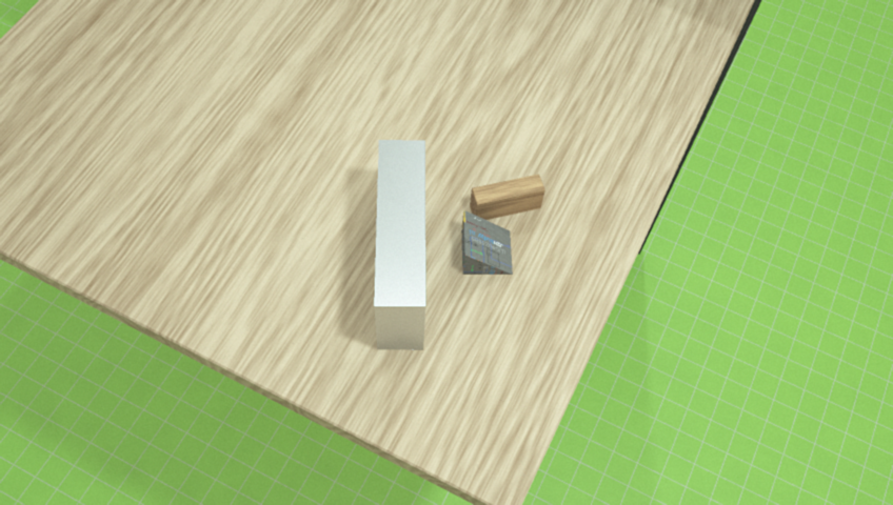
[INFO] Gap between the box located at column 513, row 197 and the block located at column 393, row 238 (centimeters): 5.2
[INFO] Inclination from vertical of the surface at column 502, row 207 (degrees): 0
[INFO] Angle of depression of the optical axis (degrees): 61
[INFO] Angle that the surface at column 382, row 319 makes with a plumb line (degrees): 0
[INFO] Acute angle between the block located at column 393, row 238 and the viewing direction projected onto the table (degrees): 5
